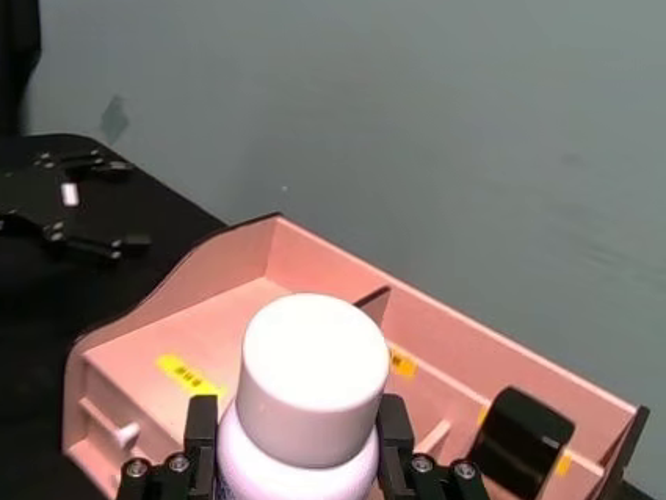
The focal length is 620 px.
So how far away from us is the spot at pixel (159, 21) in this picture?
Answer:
About 764 mm from the camera.
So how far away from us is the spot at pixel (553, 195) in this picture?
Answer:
About 518 mm from the camera.
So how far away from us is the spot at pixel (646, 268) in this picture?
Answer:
About 489 mm from the camera.
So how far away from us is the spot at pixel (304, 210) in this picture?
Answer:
About 685 mm from the camera.
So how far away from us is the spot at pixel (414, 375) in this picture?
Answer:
About 376 mm from the camera.
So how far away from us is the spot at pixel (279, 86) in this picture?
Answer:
About 666 mm from the camera.
